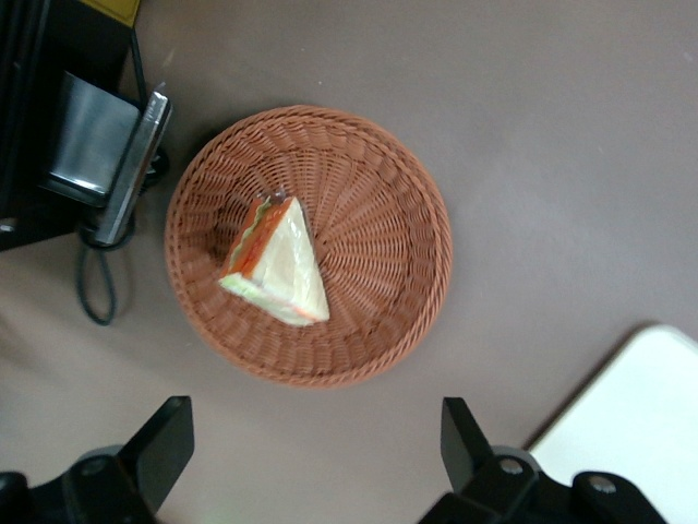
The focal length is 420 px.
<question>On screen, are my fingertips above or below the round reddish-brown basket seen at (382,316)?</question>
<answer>below</answer>
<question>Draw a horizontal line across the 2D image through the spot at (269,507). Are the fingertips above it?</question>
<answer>yes</answer>
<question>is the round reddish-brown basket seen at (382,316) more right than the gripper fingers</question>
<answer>yes</answer>
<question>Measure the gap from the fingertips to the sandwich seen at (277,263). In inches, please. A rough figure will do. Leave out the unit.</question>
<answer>9</answer>
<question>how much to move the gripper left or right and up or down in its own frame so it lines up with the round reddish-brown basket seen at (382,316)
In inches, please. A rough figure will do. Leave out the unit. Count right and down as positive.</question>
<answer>[2, 2]</answer>
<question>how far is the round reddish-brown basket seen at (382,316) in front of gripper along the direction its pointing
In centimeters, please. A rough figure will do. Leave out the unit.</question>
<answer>32</answer>
